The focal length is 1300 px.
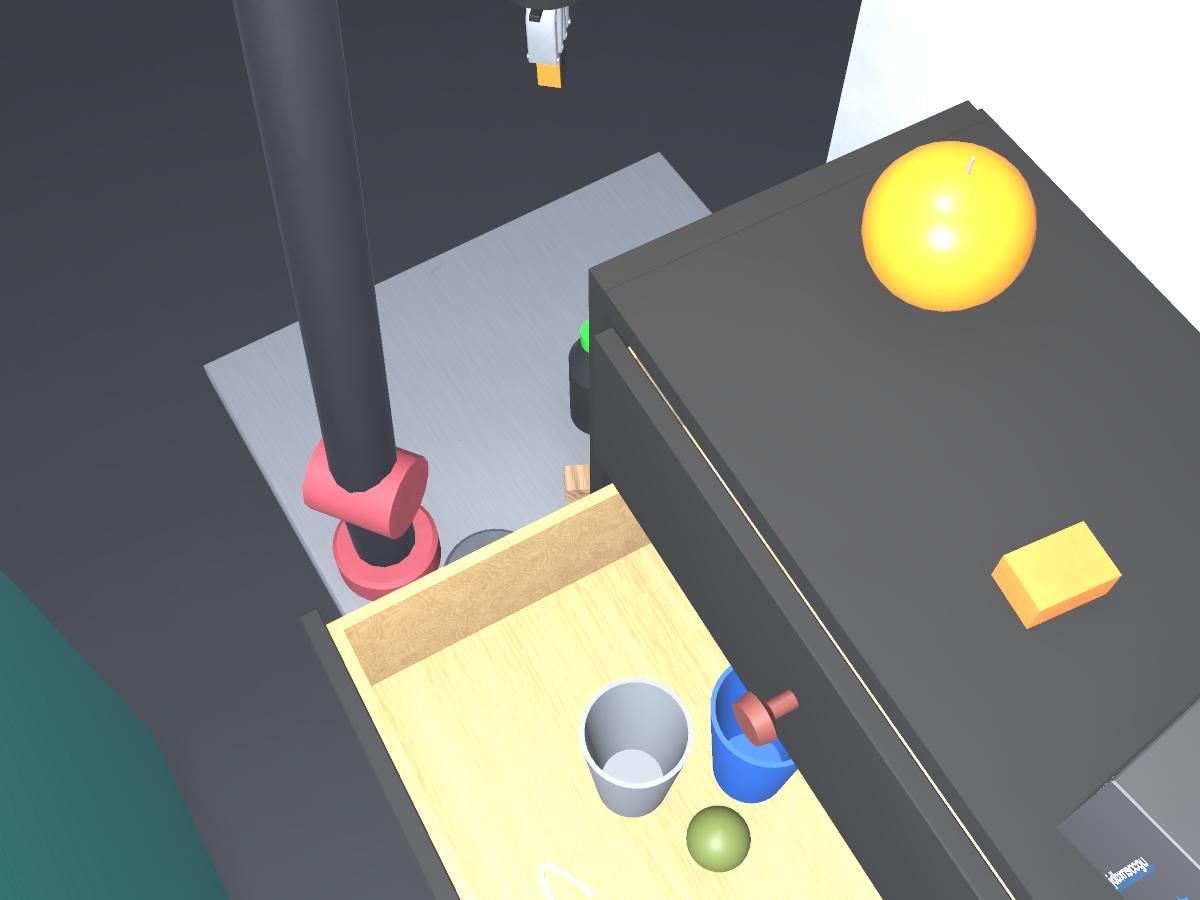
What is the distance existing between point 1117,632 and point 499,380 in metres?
0.710

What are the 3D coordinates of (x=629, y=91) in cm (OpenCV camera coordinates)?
(5.3, -64.2, 232.8)

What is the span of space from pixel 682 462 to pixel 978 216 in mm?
183

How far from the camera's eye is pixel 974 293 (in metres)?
0.627

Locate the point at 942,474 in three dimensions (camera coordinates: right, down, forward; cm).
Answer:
(16.4, 1.2, 62.1)

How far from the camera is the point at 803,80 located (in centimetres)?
234.3

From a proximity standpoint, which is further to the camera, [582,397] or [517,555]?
[582,397]

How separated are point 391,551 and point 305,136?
431 millimetres

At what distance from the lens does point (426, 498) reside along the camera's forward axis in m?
1.134

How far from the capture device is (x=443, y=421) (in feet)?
3.851

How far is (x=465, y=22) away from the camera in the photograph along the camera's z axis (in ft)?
7.925

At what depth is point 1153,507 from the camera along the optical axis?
0.613 meters

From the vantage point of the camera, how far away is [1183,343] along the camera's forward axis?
660mm

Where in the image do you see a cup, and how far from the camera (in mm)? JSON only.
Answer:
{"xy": [635, 743], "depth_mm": 839}

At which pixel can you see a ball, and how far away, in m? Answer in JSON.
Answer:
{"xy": [718, 838], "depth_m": 0.783}

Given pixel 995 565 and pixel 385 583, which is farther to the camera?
pixel 385 583

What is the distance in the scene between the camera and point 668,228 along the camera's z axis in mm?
1287

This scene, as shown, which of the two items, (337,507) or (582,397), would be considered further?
(582,397)

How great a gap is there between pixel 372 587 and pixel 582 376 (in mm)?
246
